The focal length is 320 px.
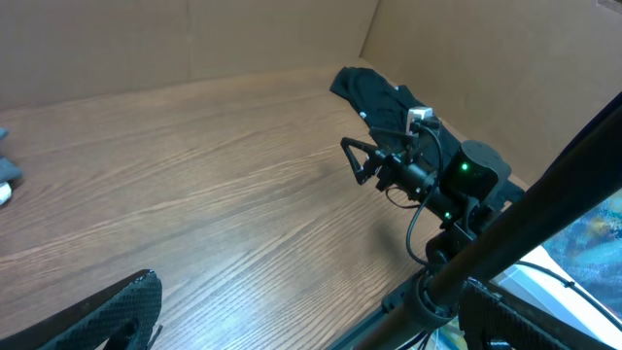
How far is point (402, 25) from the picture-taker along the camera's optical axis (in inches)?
41.15

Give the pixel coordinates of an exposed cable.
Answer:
(410,228)

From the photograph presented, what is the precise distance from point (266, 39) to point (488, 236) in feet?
2.870

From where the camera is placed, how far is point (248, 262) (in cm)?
54.8

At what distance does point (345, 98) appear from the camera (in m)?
0.999

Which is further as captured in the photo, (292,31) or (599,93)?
(292,31)

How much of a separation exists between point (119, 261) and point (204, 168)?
9.52 inches

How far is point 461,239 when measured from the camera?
433mm

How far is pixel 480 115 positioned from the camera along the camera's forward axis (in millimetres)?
940

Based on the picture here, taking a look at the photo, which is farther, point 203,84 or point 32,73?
point 203,84

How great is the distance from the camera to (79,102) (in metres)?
0.716

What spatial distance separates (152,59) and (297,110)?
386 mm

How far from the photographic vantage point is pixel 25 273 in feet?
1.497

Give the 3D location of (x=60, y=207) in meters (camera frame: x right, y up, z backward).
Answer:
(-0.431, -0.054, -0.536)

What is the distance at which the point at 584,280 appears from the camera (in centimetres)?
80.1

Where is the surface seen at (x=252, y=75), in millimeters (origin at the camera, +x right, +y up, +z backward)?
(-183, 308, -966)

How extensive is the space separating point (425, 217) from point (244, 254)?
1.362 feet

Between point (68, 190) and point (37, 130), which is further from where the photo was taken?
point (37, 130)
